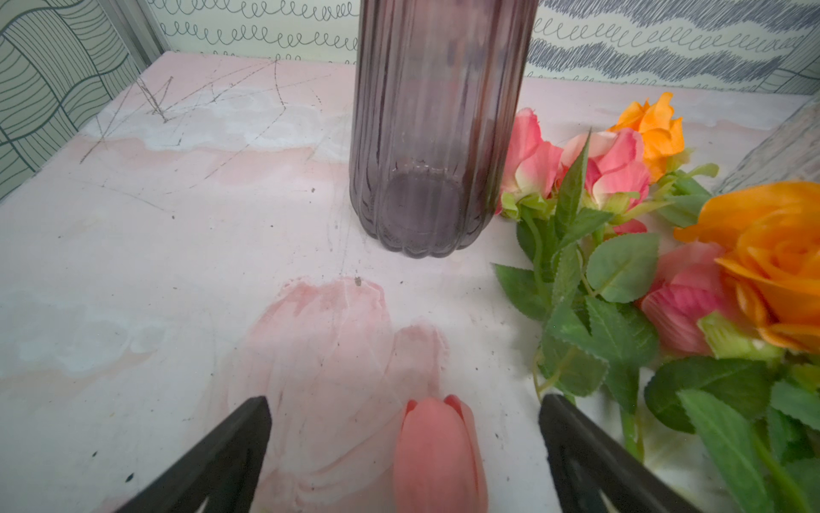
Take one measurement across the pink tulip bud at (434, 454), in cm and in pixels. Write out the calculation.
Actual size ≈ 3.3 cm
Opposite edges: (394, 454), (480, 454)
Size in the image = 480 - 394 = 86 px
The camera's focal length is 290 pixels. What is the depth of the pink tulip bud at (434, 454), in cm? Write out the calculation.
Distance = focal length · actual size / size in the image = 290 · 3.3 / 86 = 11.1 cm
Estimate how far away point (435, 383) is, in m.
0.151
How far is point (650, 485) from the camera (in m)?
0.060
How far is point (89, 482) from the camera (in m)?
0.121
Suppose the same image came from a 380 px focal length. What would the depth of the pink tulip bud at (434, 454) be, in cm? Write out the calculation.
Distance = focal length · actual size / size in the image = 380 · 3.3 / 86 = 14.6 cm
